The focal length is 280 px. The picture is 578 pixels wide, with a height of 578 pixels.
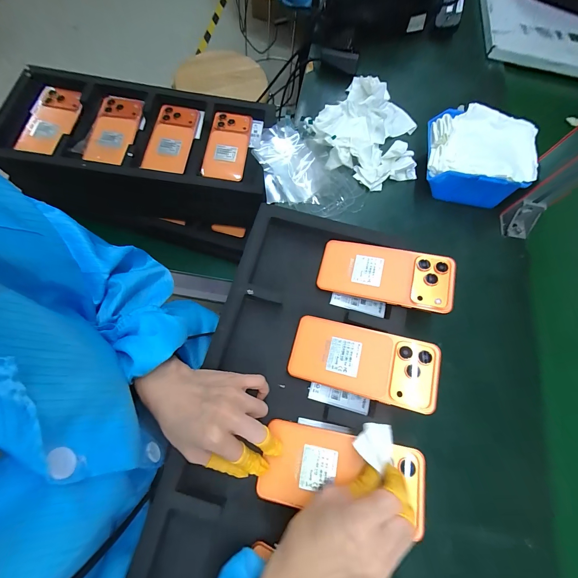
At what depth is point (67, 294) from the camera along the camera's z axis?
0.244 m

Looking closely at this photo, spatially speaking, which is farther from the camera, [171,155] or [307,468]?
[171,155]

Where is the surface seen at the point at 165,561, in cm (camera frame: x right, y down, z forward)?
(-12.3, 27.1, 27.7)

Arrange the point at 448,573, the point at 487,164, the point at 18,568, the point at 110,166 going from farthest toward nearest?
the point at 110,166
the point at 487,164
the point at 448,573
the point at 18,568

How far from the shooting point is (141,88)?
0.526 m

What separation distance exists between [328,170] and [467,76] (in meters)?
0.371

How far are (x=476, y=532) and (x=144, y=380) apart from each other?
1.265 ft

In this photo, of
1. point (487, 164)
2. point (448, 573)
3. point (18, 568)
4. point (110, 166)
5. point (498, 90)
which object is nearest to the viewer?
point (18, 568)

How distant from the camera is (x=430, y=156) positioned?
1.362 feet

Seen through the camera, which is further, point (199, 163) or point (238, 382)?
point (199, 163)

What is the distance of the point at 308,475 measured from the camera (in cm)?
28.9

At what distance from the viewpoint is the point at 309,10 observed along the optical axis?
101.5 centimetres

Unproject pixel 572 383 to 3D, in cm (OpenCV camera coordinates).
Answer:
(65.7, 21.9, 64.5)

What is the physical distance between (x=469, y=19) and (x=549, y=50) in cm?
16.6

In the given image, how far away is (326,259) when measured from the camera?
380 millimetres

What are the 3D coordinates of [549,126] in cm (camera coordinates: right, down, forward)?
(50.9, -31.8, 54.5)

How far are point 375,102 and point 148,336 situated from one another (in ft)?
1.647

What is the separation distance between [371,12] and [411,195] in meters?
0.324

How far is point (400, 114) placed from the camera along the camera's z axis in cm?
48.5

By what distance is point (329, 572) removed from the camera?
215 millimetres

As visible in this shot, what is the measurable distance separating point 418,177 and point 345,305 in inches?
10.12

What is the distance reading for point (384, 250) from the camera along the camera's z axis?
1.222 ft

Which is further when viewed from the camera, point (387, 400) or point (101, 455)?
point (387, 400)
